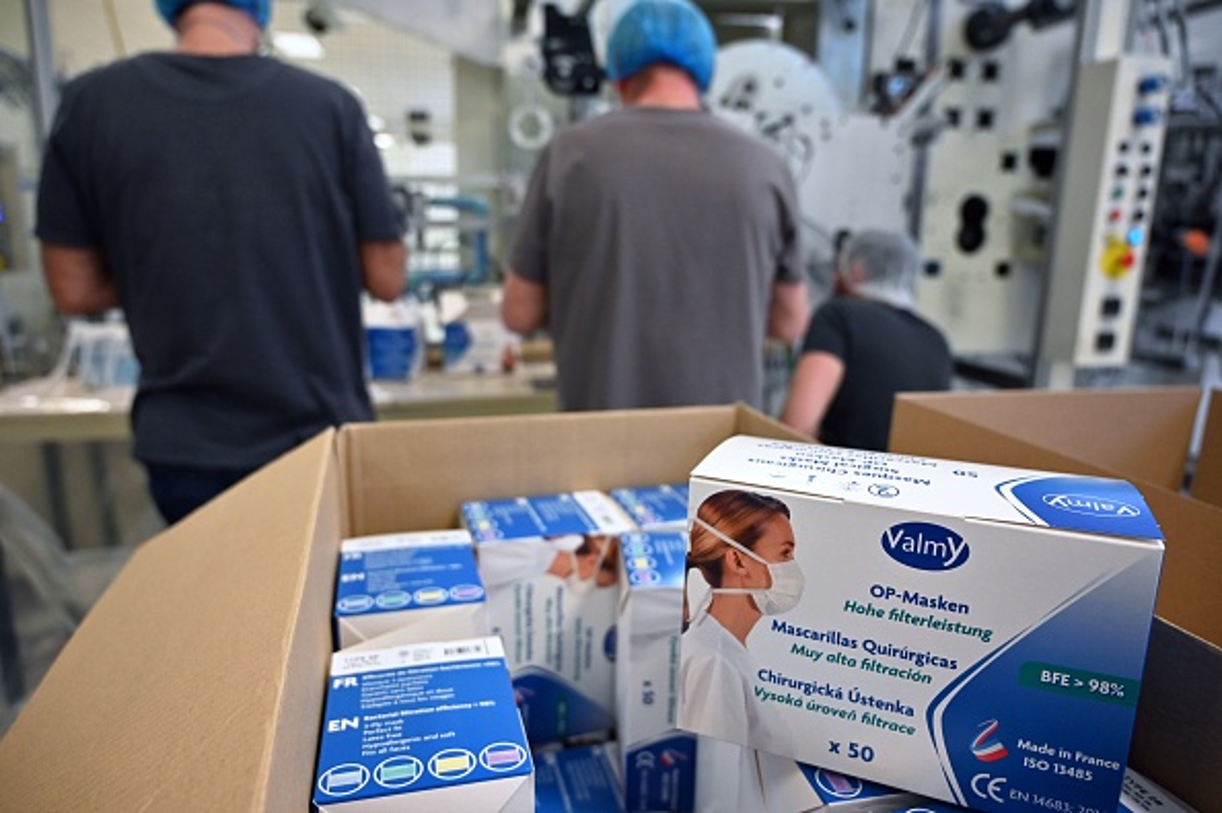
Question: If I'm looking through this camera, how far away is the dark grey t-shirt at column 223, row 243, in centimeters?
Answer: 163.1

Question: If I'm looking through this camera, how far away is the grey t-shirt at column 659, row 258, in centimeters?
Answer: 180.7

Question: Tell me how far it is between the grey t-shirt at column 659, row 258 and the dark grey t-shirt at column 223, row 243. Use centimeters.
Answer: 72.5

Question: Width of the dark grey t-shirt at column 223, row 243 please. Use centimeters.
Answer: 56.2

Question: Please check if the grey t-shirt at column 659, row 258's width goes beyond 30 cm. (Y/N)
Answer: Y.

